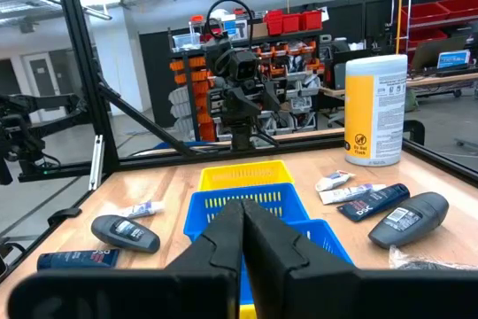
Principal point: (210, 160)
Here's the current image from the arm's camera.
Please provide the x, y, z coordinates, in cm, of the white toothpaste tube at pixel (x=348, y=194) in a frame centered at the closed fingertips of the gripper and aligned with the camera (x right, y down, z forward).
(21.4, 3.6, 35.7)
